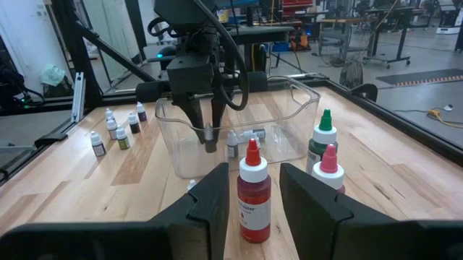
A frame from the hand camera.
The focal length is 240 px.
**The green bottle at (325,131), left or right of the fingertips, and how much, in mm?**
102 mm to the right.

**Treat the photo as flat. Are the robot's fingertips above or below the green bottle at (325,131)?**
Below.

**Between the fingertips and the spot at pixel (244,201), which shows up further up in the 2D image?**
The fingertips.

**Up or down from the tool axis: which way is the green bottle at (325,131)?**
Down.

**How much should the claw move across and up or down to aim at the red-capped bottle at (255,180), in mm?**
11 mm to the right, 65 mm down.

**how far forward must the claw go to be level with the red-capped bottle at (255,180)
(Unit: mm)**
Approx. 94 mm.

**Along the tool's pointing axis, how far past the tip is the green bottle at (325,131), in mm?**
Approx. 168 mm.

